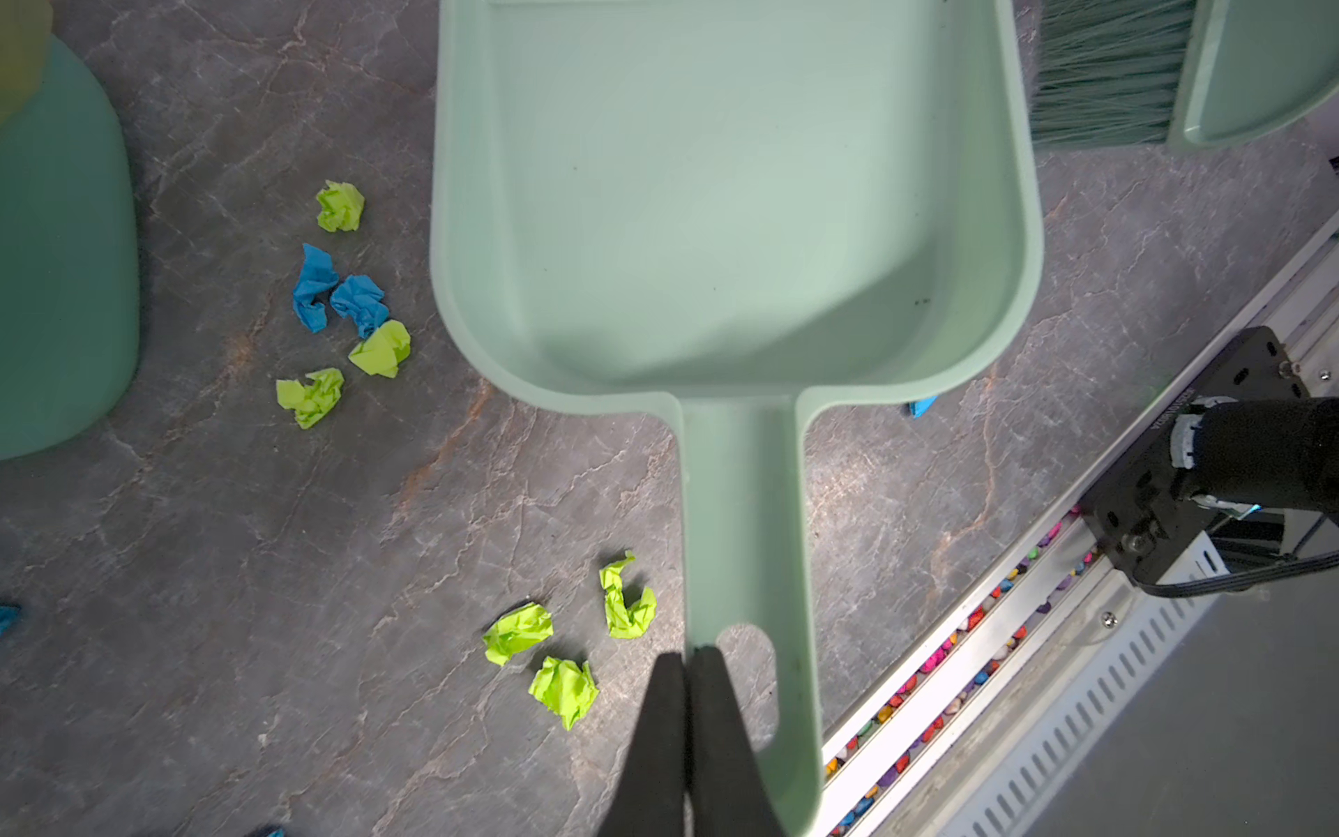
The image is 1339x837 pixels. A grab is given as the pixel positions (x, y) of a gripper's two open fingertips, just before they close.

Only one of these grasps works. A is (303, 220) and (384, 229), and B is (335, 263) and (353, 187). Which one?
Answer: A

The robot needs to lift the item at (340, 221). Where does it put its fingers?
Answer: [[271, 211], [414, 216]]

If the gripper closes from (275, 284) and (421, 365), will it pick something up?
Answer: Yes

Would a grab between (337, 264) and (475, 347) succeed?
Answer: No

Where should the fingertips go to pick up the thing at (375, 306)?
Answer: [[297, 255], [424, 367]]

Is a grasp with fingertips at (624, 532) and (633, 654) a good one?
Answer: Yes

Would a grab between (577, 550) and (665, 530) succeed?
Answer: No

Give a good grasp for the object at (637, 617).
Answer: [[583, 600], [672, 583]]

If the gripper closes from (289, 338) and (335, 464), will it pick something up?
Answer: Yes

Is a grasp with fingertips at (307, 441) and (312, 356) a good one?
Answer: Yes

